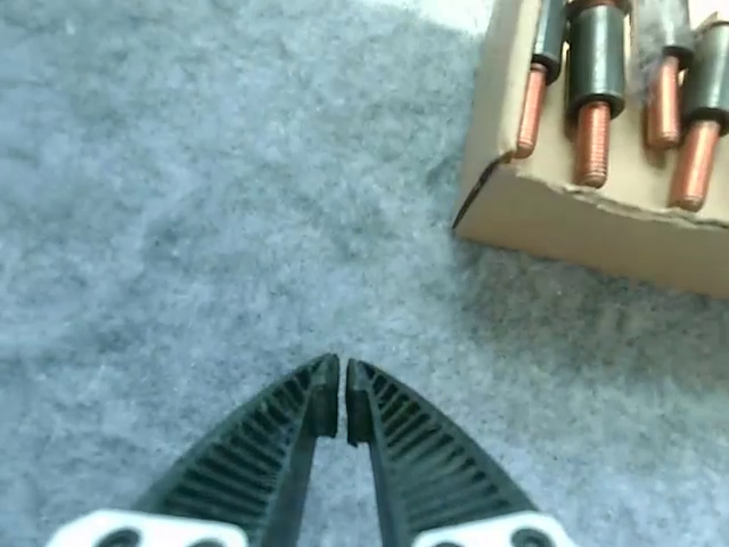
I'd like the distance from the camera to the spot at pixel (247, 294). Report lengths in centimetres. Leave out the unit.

15.3

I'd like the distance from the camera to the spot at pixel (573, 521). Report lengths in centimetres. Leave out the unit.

14.5

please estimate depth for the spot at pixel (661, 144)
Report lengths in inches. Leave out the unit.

6.8

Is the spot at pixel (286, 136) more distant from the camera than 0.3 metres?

No.

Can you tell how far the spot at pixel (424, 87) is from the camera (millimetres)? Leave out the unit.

178

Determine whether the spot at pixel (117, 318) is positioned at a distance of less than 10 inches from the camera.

Yes.

